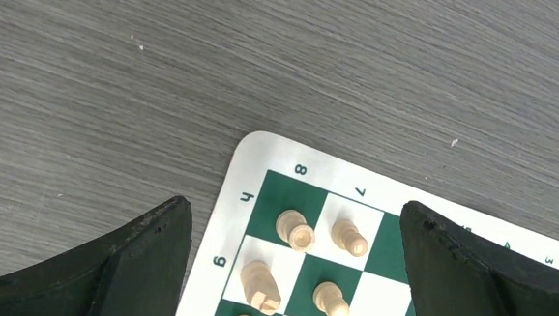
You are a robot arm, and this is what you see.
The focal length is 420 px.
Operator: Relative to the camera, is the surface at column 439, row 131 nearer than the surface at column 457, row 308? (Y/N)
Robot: N.
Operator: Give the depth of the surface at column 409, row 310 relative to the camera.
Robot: Approx. 0.250m.
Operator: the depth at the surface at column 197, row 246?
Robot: Approx. 0.224m.
